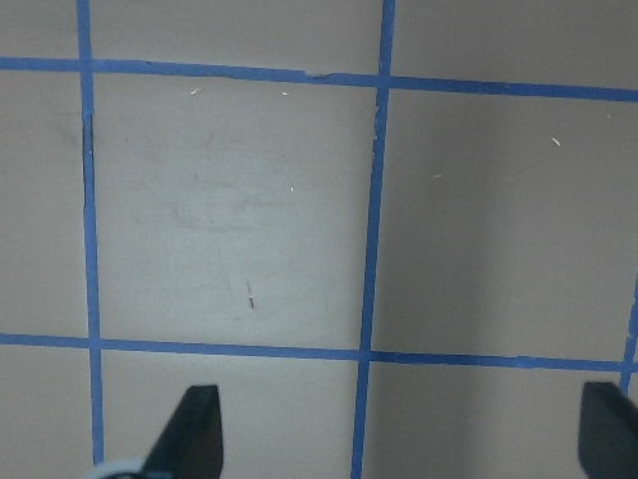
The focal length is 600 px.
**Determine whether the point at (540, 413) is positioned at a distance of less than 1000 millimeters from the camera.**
Yes

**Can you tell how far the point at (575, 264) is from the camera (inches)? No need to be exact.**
20 inches

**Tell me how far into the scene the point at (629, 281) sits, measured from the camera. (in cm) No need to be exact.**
51 centimeters

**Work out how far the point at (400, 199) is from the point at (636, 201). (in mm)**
202 millimeters

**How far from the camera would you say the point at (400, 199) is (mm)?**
505 millimeters

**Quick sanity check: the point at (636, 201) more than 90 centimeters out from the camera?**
No

